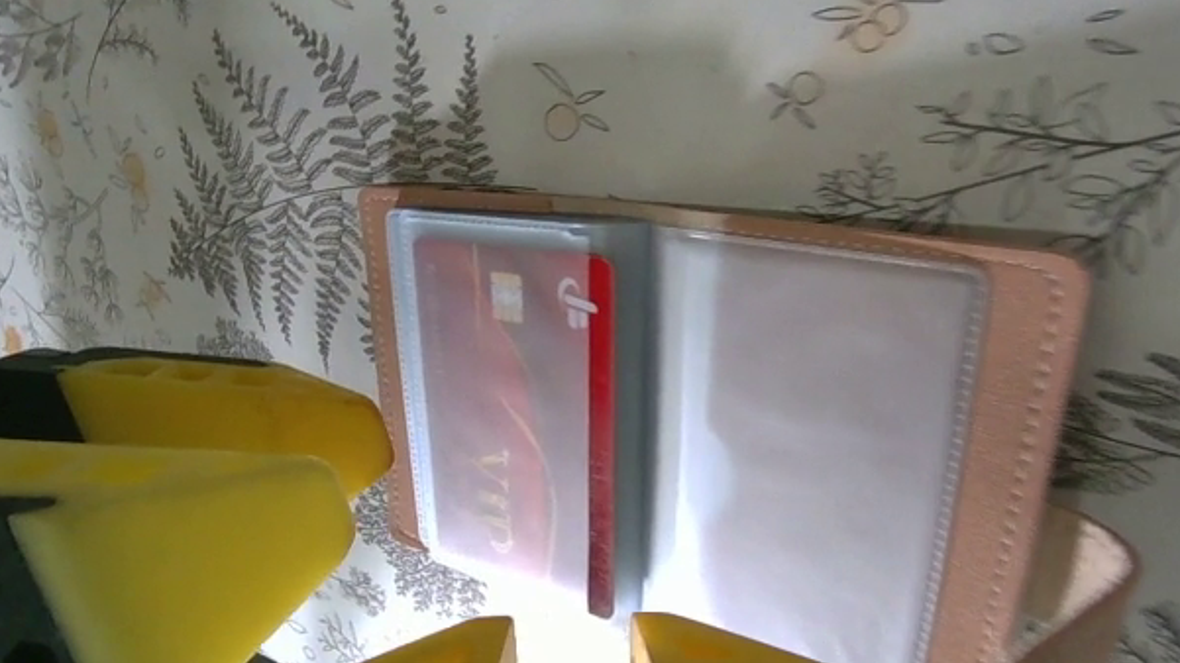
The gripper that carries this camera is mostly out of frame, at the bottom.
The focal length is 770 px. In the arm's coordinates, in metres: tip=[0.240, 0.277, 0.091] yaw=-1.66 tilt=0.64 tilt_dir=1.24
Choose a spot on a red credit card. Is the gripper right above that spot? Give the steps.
Red credit card: at (513, 316)
Spot straight below the gripper: (777, 461)
Error right in the picture ≈ -0.059 m
Error up in the picture ≈ 0.022 m
Picture right, in the arm's axes = (cos(yaw), sin(yaw)) = (cos(-1.66), sin(-1.66)) = (-0.089, -0.996)
Picture up, in the arm's axes = (-sin(yaw), cos(yaw)) = (0.996, -0.089)
Move = error right × picture right + error up × picture up = -0.059 × (-0.089, -0.996) + 0.022 × (0.996, -0.089) = (0.027, 0.057) m
Goal = tip + move = (0.240, 0.277) + (0.027, 0.057) = (0.267, 0.334) m
Distance to move = √(0.027² + 0.057²) = 0.063 m
Lined up (within 0.02 m)? 0.063 ≥ 0.02, so no
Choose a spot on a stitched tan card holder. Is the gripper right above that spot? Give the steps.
Stitched tan card holder: at (1033, 581)
Spot straight below the gripper: (777, 461)
Error right in the picture ≈ 0.045 m
Error up in the picture ≈ -0.015 m
Picture right, in the arm's axes = (cos(yaw), sin(yaw)) = (cos(-1.66), sin(-1.66)) = (-0.089, -0.996)
Picture up, in the arm's axes = (-sin(yaw), cos(yaw)) = (0.996, -0.089)
Move = error right × picture right + error up × picture up = 0.045 × (-0.089, -0.996) + (-0.015) × (0.996, -0.089) = (-0.019, -0.043) m
Goal = tip + move = (0.240, 0.277) + (-0.019, -0.043) = (0.221, 0.234) m
Distance to move = √((-0.019)² + (-0.043)²) = 0.047 m
Lined up (within 0.02 m)? 0.047 ≥ 0.02, so no
